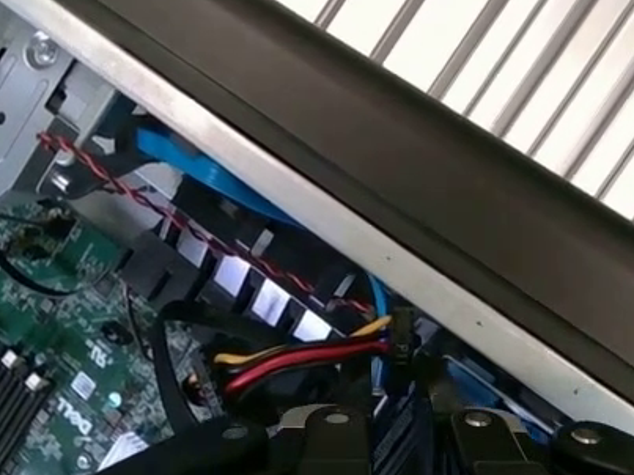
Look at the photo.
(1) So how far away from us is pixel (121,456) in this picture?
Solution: 34.9 centimetres
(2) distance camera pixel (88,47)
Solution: 19.4 centimetres
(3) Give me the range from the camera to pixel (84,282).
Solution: 37.0 centimetres
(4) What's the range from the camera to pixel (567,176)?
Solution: 31.4 centimetres
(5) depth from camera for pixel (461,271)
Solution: 15.9 centimetres
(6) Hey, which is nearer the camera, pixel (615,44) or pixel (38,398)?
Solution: Pixel (615,44)
